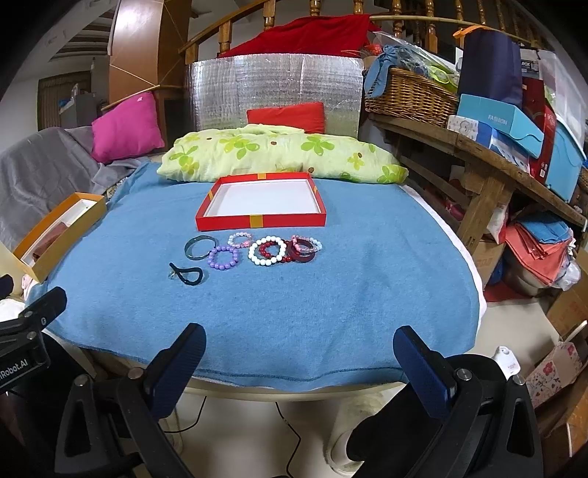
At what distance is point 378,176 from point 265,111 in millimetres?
765

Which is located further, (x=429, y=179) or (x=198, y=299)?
(x=429, y=179)

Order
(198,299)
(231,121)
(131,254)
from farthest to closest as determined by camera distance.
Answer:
1. (231,121)
2. (131,254)
3. (198,299)

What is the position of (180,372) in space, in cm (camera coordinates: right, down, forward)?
(-5.0, 4.8, 7.8)

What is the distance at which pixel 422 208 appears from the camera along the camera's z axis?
0.576m

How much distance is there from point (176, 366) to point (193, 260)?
327 mm

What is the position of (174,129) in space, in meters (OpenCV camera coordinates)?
(-0.716, -0.750, 1.006)

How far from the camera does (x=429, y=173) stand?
87.3 cm

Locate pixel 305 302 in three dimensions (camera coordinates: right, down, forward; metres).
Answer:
(0.010, 0.062, 0.325)

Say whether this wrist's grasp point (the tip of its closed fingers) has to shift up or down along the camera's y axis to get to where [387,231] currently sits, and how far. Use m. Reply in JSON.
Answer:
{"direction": "up", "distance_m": 0.096}

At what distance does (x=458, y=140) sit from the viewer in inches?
15.86

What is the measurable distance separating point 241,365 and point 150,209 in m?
0.504

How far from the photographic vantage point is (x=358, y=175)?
2.185 feet

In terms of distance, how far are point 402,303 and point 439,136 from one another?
49.9cm

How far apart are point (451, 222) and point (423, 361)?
2.897ft

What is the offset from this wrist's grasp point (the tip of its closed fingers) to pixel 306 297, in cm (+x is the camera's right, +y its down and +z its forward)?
(1.1, 1.9, 20.0)

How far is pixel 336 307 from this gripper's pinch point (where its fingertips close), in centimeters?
20.2

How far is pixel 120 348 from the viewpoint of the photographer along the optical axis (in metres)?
0.280

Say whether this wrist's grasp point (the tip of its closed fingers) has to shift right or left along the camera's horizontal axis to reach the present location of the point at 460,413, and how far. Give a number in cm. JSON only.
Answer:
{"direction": "right", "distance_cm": 4.9}

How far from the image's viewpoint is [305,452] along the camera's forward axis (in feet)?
1.423

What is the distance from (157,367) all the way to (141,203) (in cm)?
69.5

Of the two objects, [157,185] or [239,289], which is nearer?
[239,289]

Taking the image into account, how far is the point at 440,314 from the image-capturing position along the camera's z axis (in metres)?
0.320

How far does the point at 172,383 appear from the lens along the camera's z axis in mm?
70

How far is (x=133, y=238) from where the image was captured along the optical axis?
0.419m

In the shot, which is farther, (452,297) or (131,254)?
(131,254)

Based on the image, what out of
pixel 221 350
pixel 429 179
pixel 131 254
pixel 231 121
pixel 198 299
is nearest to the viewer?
pixel 221 350
